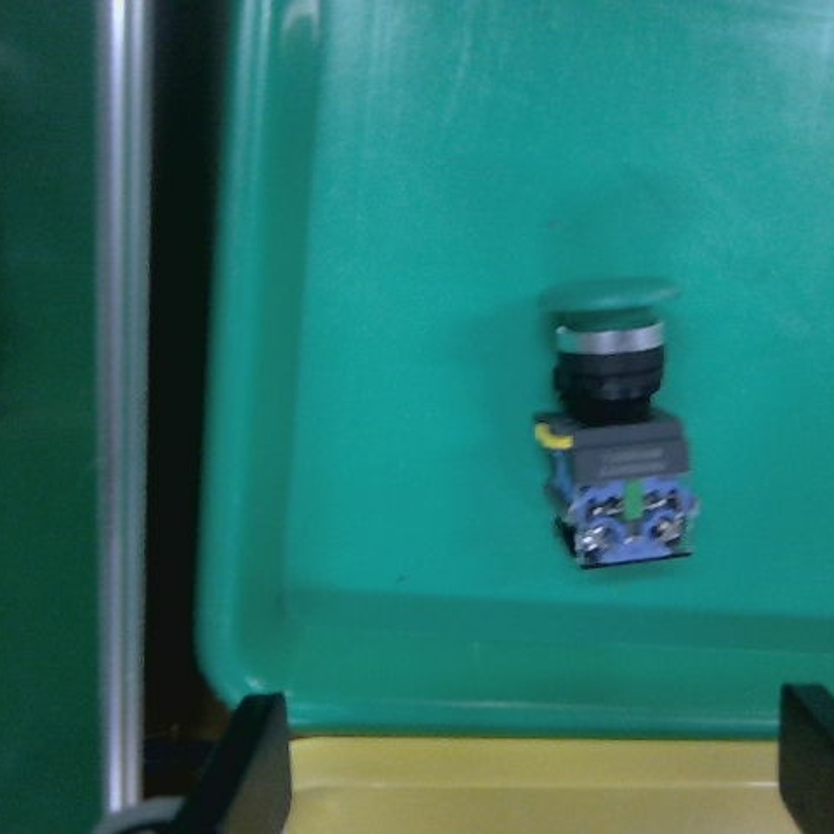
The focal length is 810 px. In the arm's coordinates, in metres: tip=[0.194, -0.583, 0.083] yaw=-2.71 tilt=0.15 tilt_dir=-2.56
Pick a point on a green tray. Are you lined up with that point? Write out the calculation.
Green tray: pixel (436, 160)
Where the gripper would land: (466, 582)
Gap right in the picture ≈ -0.006 m
Gap up in the picture ≈ 0.124 m
Picture right, in the arm's axes = (cos(yaw), sin(yaw)) = (cos(-2.71), sin(-2.71)) = (-0.908, -0.418)
Picture up, in the arm's axes = (-sin(yaw), cos(yaw)) = (0.418, -0.908)
Move = gap right · picture right + gap up · picture up = -0.006 · (-0.908, -0.418) + 0.124 · (0.418, -0.908) = (0.057, -0.110) m
New position = tip + move = (0.194, -0.583) + (0.057, -0.110) = (0.251, -0.693) m
Distance to move = √(0.057² + (-0.110)²) = 0.124 m
Lined up (within 0.02 m)? 0.124 ≥ 0.02, so no
